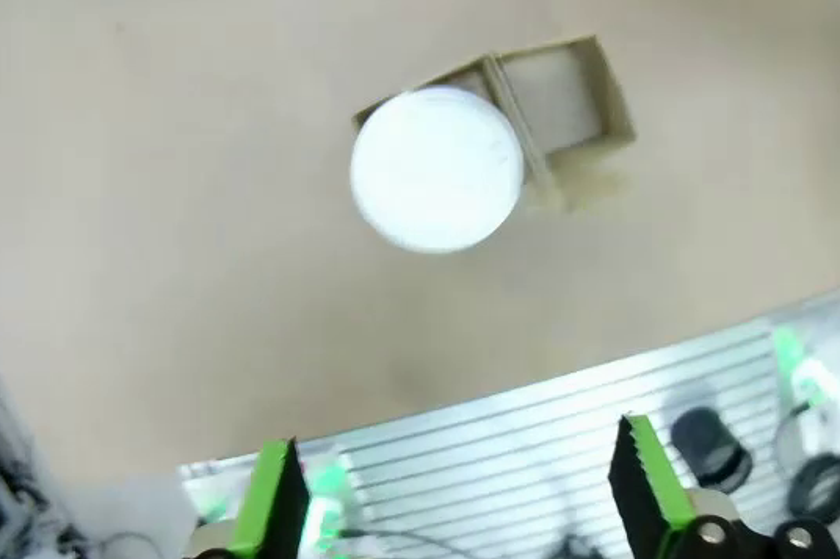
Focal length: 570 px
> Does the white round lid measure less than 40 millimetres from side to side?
No
